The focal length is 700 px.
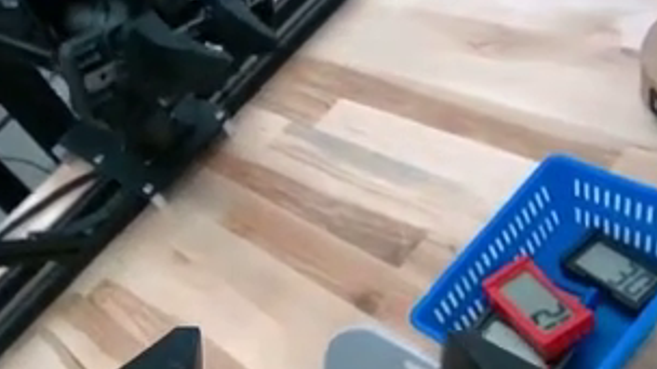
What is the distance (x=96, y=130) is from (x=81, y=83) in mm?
346

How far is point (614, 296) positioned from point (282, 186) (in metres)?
0.309

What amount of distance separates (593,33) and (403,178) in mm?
206

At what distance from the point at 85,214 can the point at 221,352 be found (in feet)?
0.869

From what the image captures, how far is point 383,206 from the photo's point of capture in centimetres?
59.1

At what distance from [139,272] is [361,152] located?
0.782 feet

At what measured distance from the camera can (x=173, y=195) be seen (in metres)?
0.711

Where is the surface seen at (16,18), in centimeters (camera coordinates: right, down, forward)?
(-28.4, -15.1, 62.2)

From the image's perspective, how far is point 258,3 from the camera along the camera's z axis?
1.862ft

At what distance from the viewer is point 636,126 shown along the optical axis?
0.552m

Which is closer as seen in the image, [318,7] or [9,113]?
[318,7]

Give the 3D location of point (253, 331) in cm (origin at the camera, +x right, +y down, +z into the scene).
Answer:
(-6.1, 11.8, 55.3)

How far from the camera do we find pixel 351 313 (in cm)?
53.0

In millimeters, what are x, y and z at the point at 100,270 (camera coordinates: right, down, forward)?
(-228, 86, 676)

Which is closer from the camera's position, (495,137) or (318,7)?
(495,137)

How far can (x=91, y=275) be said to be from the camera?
0.678 metres

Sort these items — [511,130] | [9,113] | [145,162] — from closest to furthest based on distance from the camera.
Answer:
[511,130] < [145,162] < [9,113]

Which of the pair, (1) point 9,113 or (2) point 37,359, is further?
(1) point 9,113

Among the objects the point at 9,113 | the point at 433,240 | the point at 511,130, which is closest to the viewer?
the point at 433,240

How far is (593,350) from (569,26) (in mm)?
323

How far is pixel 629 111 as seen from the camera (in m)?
0.563

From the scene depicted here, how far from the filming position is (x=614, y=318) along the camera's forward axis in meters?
0.451

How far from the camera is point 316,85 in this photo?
740 millimetres
